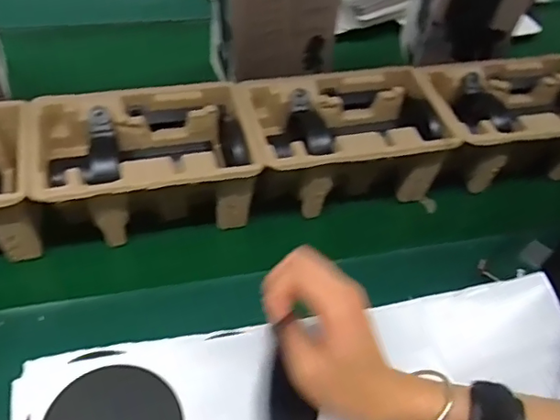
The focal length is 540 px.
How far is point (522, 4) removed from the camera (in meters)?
0.755

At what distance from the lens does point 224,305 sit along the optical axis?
560mm

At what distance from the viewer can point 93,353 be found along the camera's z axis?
40.7 centimetres

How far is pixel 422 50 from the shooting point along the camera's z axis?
0.799 metres

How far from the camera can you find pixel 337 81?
0.658 m

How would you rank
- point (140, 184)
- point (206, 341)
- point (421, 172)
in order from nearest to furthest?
point (206, 341) → point (140, 184) → point (421, 172)

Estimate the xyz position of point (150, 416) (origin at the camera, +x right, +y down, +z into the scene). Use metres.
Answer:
(-0.089, 0.142, 0.362)

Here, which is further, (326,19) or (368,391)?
(326,19)

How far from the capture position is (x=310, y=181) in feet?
1.915

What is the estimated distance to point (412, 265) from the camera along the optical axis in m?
0.644

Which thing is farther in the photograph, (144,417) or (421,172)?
(421,172)

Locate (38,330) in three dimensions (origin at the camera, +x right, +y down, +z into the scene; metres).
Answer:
(-0.239, 0.119, 0.521)

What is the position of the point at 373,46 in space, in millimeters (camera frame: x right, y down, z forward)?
(164, -287, 968)

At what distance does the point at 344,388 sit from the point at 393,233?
45.0cm

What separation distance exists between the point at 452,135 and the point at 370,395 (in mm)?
352

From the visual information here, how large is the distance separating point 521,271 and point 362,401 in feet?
1.070

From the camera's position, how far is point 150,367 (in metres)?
0.383

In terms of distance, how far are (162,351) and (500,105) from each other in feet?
1.611

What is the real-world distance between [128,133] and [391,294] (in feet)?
1.187

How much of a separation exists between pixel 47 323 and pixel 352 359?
33.4cm

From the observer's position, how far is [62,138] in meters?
0.595

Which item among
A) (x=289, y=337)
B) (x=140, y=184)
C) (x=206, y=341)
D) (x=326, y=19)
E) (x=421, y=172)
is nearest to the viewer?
(x=289, y=337)

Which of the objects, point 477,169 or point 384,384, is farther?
point 477,169
